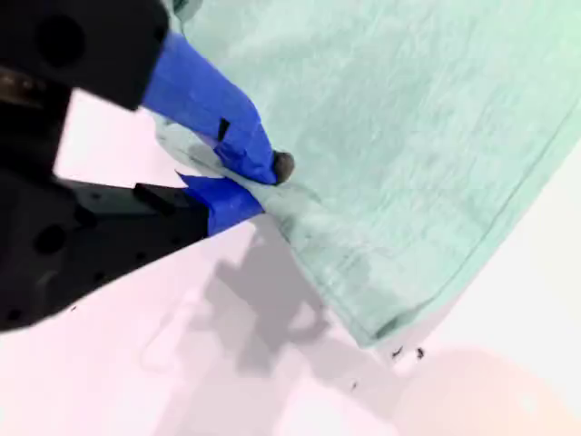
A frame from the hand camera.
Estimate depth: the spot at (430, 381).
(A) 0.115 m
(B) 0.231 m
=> (A)
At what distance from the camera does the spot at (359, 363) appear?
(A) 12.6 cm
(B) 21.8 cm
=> (A)
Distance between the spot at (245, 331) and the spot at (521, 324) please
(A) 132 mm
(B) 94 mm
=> (B)
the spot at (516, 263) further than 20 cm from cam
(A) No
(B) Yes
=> (A)
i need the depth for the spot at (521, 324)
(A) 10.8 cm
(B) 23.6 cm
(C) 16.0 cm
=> (A)
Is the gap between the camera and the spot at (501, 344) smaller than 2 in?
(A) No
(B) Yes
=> (A)
